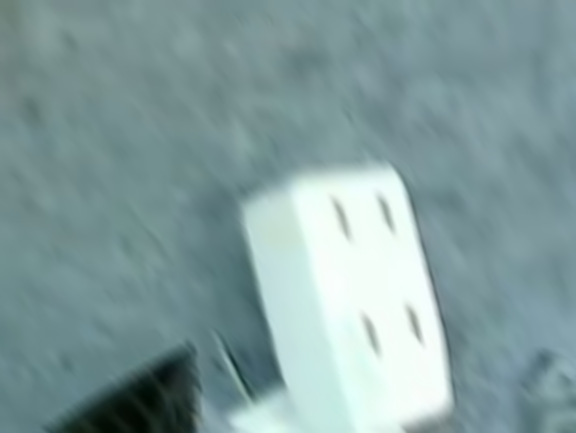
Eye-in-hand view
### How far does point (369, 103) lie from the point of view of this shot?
The z-distance from the camera to point (369, 103) is 6.9 in.

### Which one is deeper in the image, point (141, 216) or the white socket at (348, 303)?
Looking at the white socket at (348, 303) and point (141, 216), the one further back is point (141, 216).

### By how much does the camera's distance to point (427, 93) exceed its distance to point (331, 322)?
Seen from the camera, point (427, 93) lies further off than point (331, 322) by about 0.9 in.

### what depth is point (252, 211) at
The scene depth at point (252, 211) is 6.4 in.

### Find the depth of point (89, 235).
The range from the camera to point (89, 235) is 7.2 in.

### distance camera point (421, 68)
The depth of point (421, 68) is 6.8 in.

